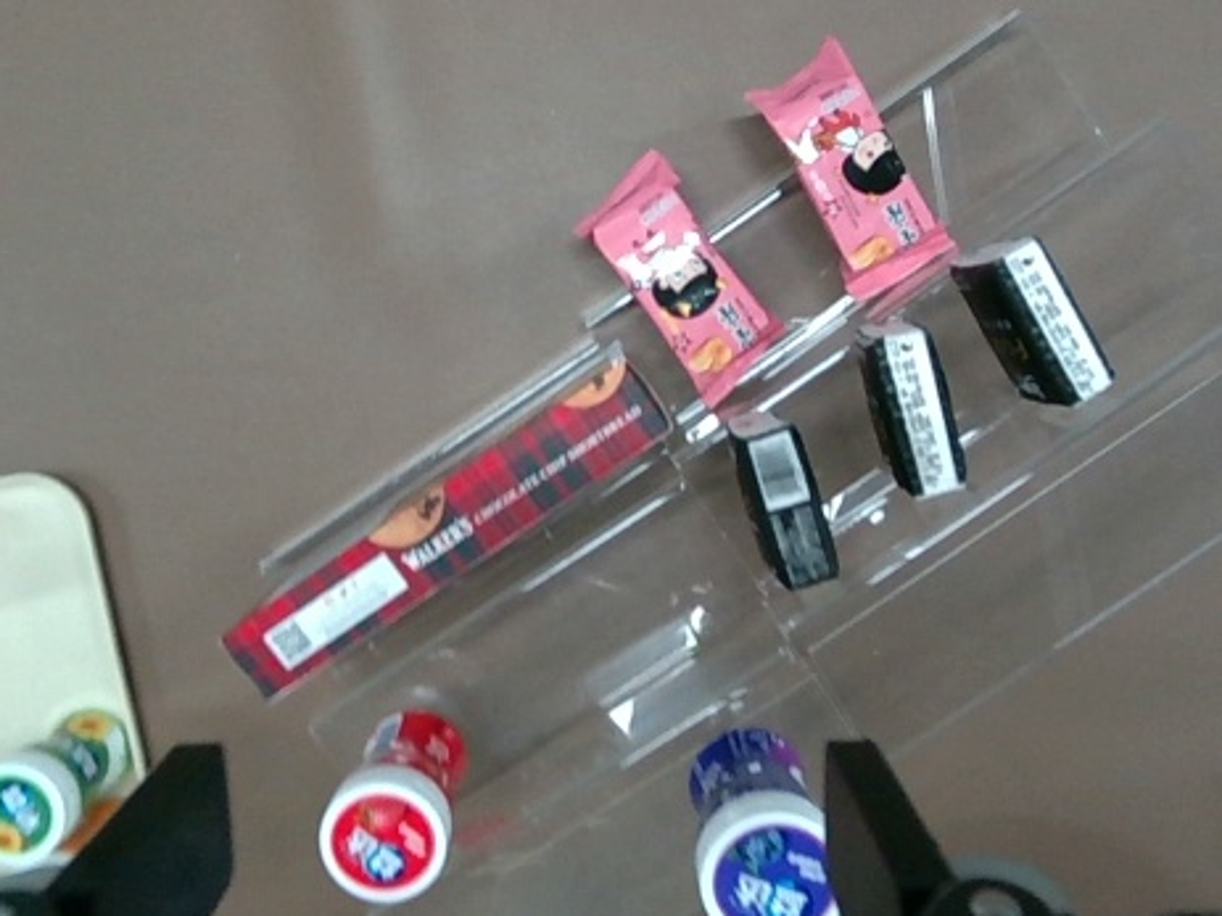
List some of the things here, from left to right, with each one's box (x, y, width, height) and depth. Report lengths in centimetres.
1. red plaid cookie box: [222, 362, 446, 335]; 47.6 cm
2. white bottle green lid: [319, 763, 132, 140]; 43.1 cm
3. pink snack packet: [575, 150, 209, 257]; 51.3 cm
4. small black box: [726, 412, 113, 177]; 44.4 cm
5. pink snack packet: [747, 37, 206, 264]; 51.2 cm
6. small black box: [858, 322, 108, 174]; 44.0 cm
7. small black box: [953, 238, 161, 169]; 43.8 cm

